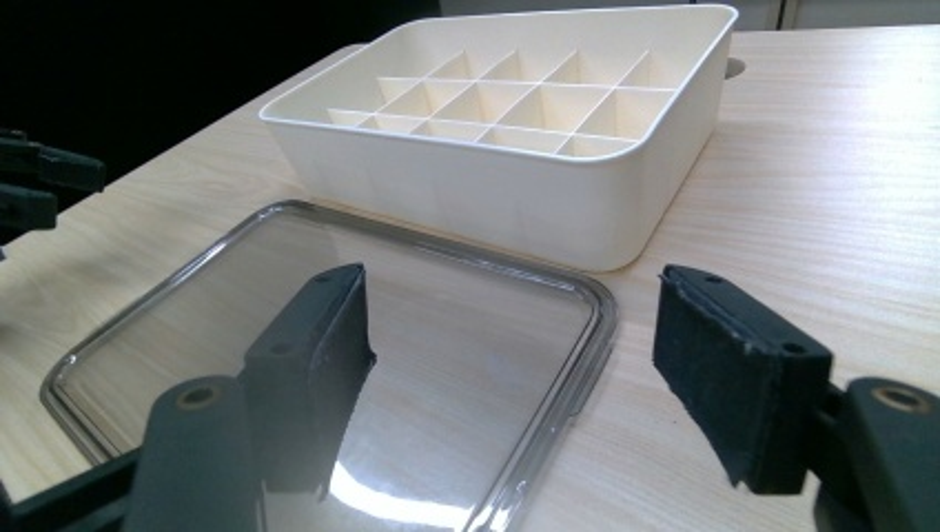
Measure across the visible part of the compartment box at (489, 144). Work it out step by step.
Real size ≈ 29.0 cm
Endpoints: (286, 153), (707, 135)
Size in the image = √((707 - 286)² + (153 - 135)²) = 421 px
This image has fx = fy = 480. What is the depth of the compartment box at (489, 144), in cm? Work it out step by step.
Distance = focal length · real size / size in the image = 480 · 29.0 / 421 = 33.1 cm
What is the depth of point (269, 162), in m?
0.478
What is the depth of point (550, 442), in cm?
20.0
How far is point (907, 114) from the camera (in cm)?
30.4
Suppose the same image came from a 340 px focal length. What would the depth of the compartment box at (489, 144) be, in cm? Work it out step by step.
Distance = focal length · real size / size in the image = 340 · 29.0 / 421 = 23.4 cm
